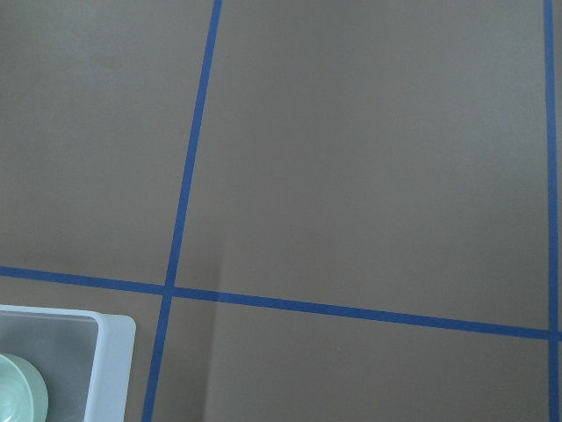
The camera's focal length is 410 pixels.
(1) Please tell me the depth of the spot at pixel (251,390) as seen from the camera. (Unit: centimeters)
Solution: 40.6 centimeters, roughly.
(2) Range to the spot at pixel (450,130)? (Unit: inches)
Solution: The depth is 18.2 inches.
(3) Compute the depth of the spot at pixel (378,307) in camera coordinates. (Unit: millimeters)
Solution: About 422 millimeters.
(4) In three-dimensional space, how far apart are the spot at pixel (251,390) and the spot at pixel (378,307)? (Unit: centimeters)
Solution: Close to 15.3 centimeters.
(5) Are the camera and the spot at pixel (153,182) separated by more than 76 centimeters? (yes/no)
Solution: no
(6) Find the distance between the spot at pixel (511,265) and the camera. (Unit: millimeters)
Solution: It's roughly 431 millimeters from the lens.
